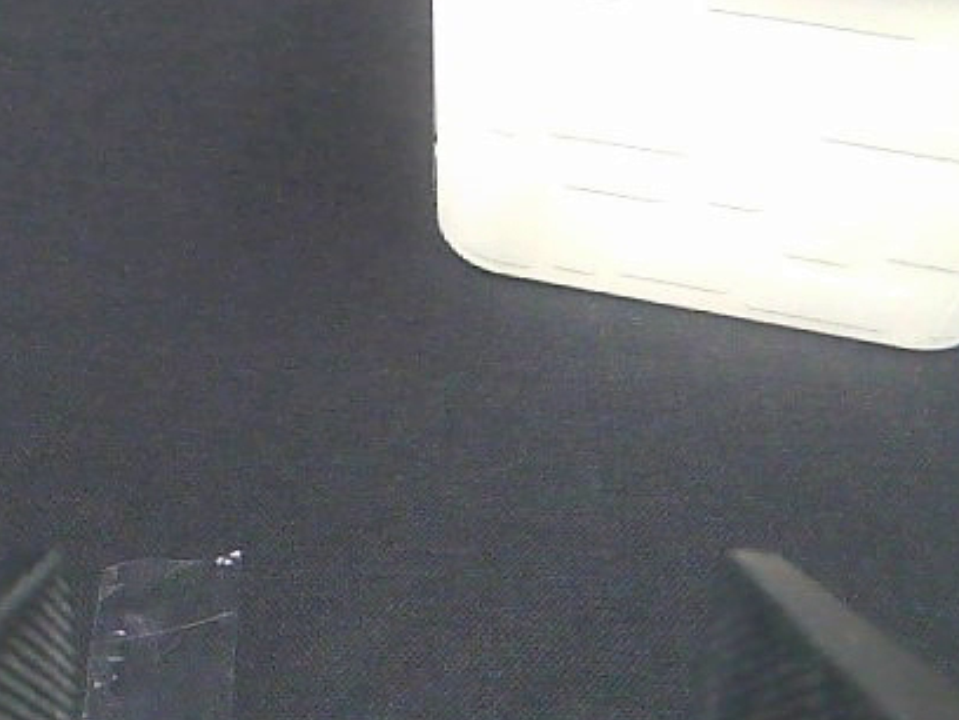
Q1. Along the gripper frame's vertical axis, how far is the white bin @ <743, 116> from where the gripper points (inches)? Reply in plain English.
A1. 0.2 inches up relative to the gripper axis.

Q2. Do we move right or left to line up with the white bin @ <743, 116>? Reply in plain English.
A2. I'm going with right.

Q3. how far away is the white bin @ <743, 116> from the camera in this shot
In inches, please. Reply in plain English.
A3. 14.0 inches from the camera.

